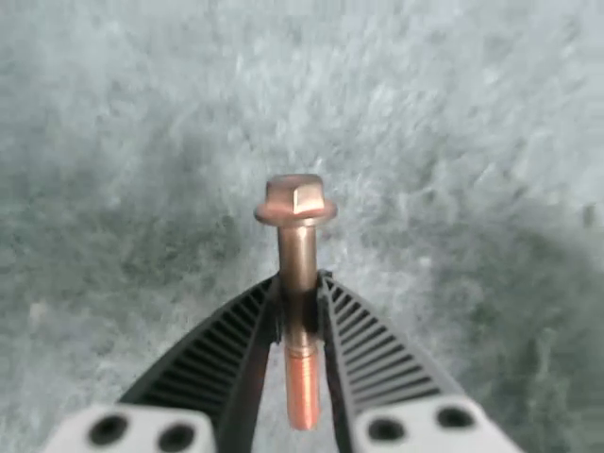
**Question:** Depth-wise, pixel (70, 316) or the copper bolt at (297, 242): which comes first?
1. pixel (70, 316)
2. the copper bolt at (297, 242)
**Answer:** 2.

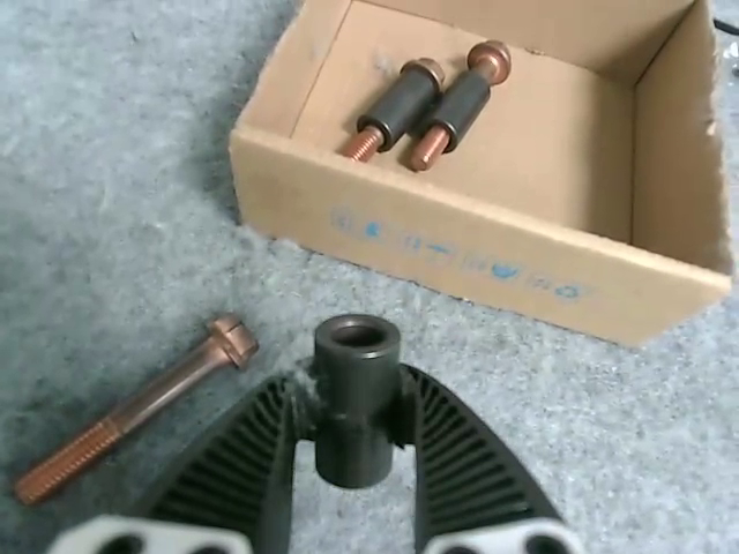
**Question:** Depth-wise, the cardboard box at (462, 264) or pixel (484, 458): which comes first?
1. the cardboard box at (462, 264)
2. pixel (484, 458)
**Answer:** 2.

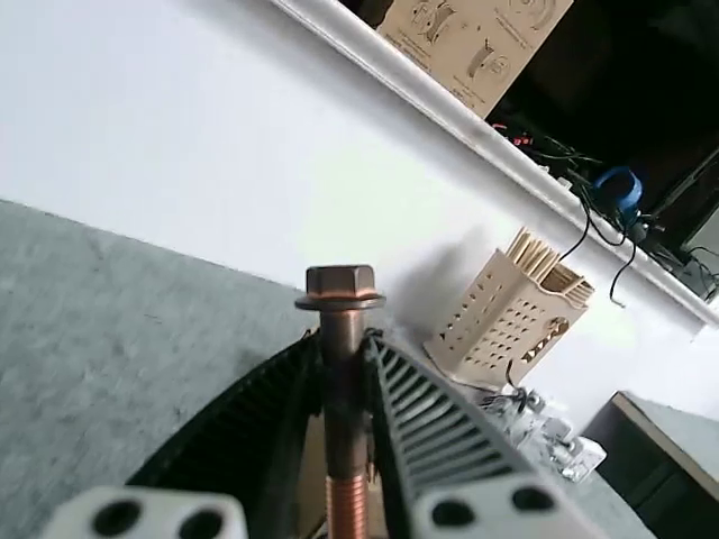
**Question:** Depth-wise, pixel (142, 131) or pixel (634, 338): which comes first?
1. pixel (634, 338)
2. pixel (142, 131)
**Answer:** 2.

